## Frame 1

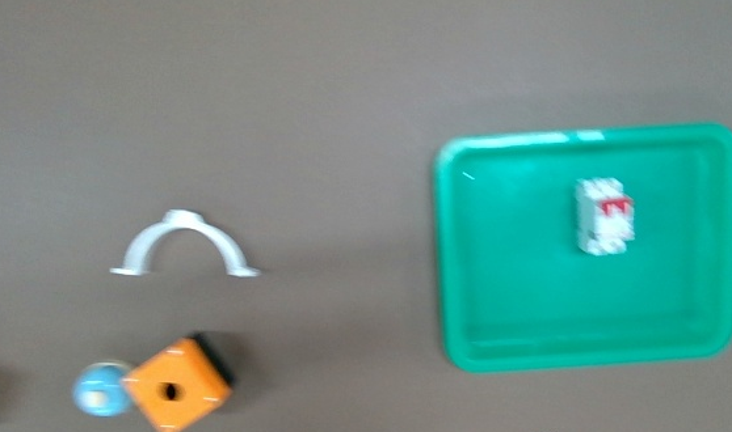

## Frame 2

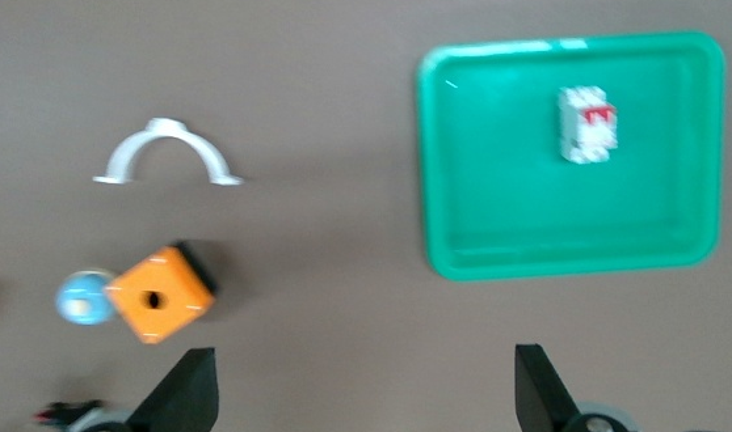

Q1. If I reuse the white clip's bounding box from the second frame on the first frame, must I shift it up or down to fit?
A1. down

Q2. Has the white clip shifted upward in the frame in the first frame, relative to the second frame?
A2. no

